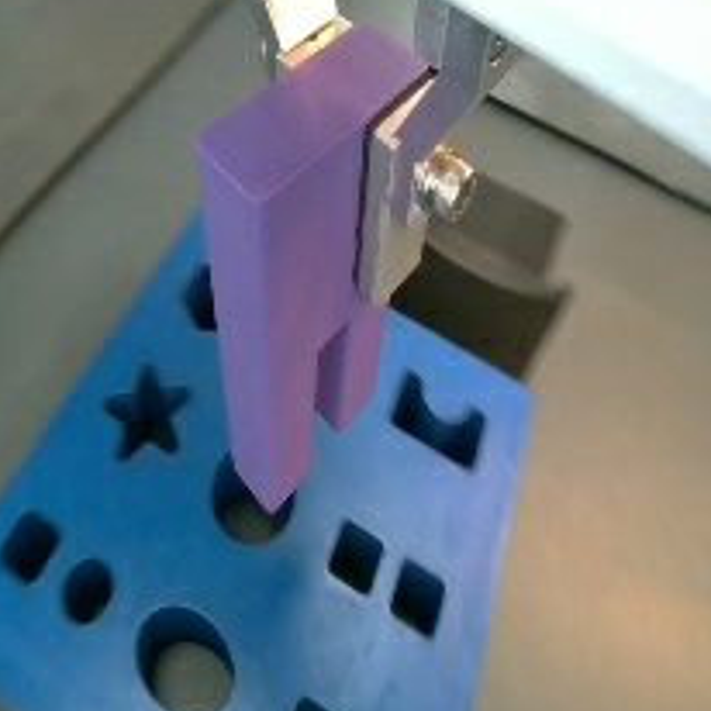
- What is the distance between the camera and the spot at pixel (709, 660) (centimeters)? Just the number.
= 32.1
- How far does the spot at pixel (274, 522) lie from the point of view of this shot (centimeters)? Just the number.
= 30.7
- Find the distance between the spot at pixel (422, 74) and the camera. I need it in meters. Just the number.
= 0.129
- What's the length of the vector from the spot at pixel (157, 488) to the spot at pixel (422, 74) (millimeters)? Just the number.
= 200
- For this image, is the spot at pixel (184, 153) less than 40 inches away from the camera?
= yes
